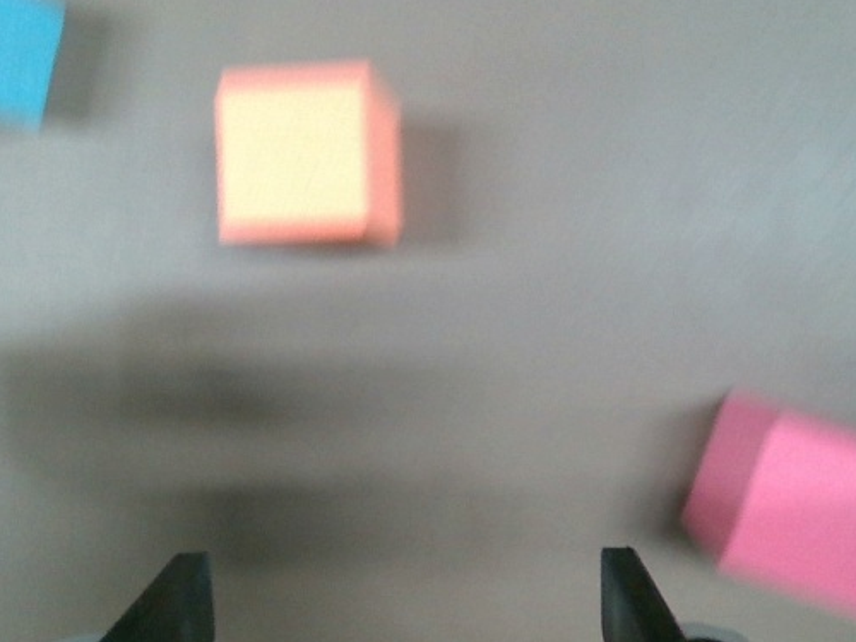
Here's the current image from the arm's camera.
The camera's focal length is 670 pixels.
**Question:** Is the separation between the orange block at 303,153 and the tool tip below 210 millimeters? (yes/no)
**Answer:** Yes

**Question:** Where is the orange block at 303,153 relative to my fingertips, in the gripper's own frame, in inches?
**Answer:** Left 1.7 inches, up 4.4 inches and forward 3.9 inches

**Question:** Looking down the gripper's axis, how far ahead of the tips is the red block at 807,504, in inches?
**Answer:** About 2.9 inches

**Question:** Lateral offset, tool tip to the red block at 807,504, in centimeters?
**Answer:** Right 14.1 centimeters

